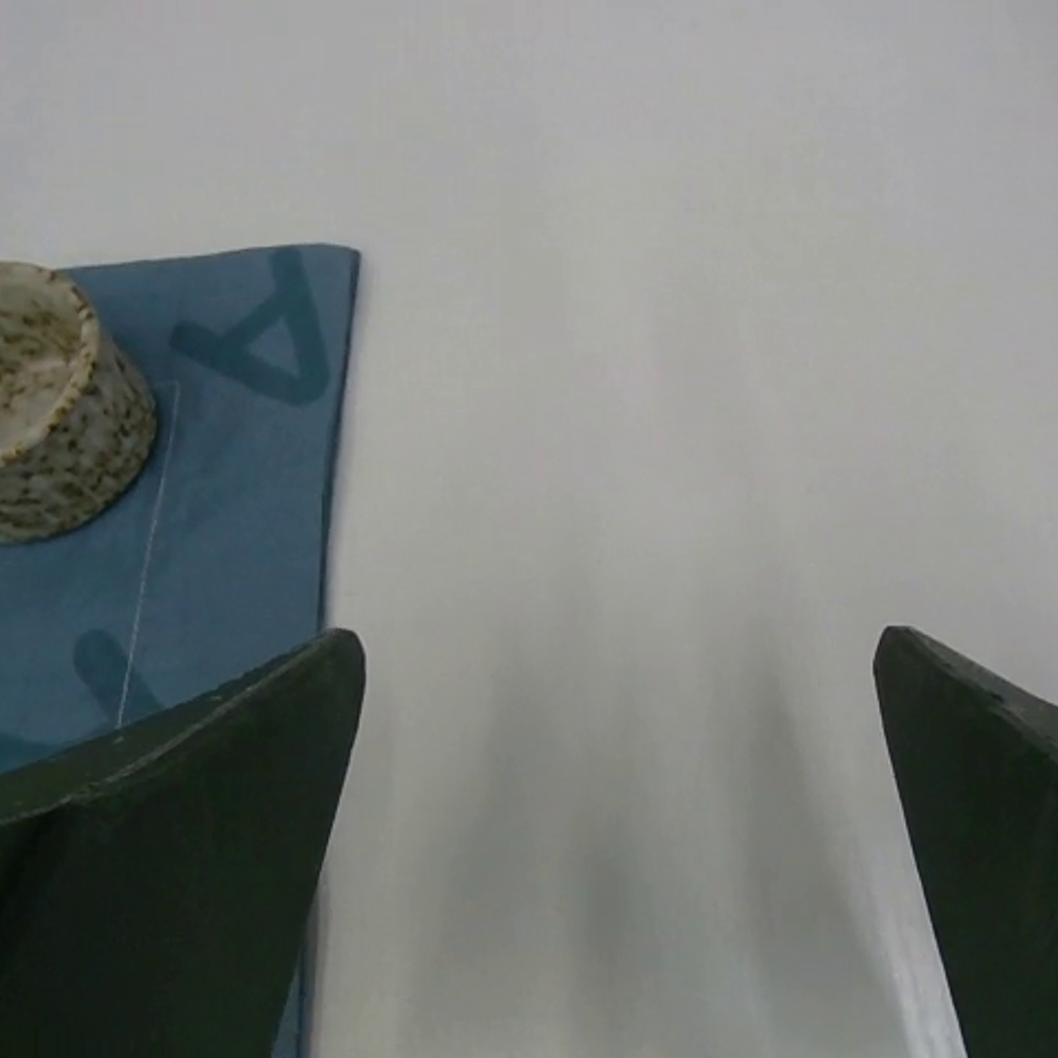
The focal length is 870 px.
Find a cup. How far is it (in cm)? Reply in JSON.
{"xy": [14, 397], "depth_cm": 25.5}
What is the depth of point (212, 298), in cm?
27.5
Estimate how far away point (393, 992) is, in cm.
18.5
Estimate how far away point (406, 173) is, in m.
0.301
